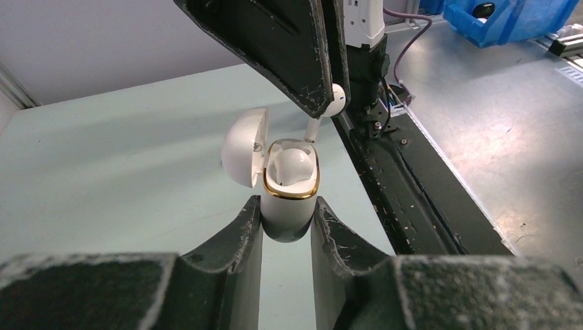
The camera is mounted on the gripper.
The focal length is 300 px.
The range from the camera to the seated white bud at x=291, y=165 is 112mm.
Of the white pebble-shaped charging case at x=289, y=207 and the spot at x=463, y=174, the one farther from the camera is the spot at x=463, y=174.
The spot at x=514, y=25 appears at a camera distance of 644mm.
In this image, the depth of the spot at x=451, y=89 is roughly 607mm.
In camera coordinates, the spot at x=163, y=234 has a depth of 448mm.
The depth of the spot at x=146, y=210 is 480mm.
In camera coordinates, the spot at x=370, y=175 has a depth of 489mm.
